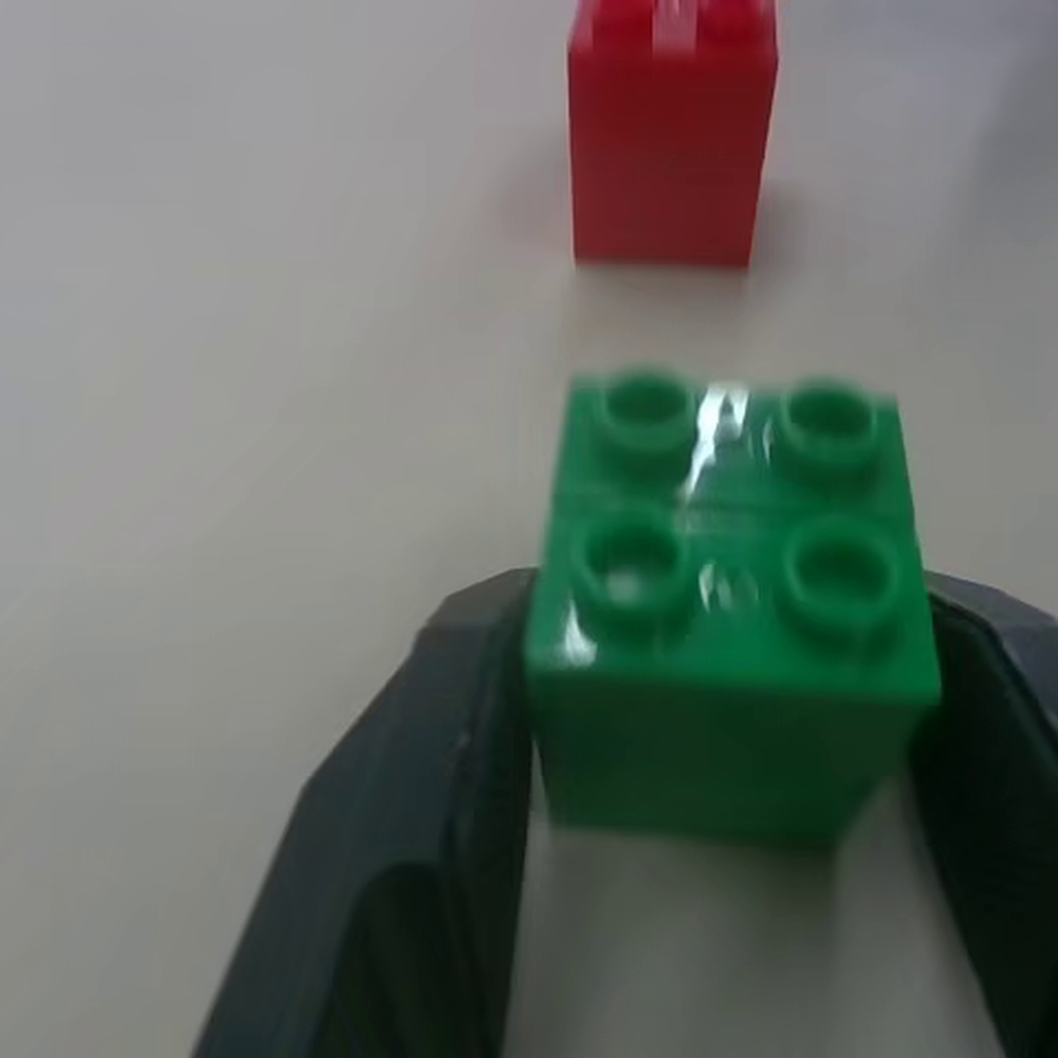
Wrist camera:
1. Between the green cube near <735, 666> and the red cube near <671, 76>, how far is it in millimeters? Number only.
99
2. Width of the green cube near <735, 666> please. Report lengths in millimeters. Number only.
33
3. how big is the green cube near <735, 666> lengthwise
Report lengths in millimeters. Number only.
46
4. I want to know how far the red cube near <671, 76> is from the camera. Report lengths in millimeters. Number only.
129
